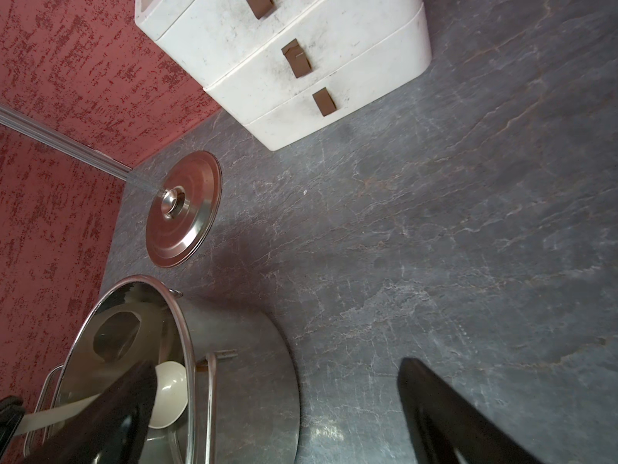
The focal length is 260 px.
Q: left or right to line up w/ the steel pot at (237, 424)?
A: left
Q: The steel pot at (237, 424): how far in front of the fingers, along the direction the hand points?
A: around 6.7 centimeters
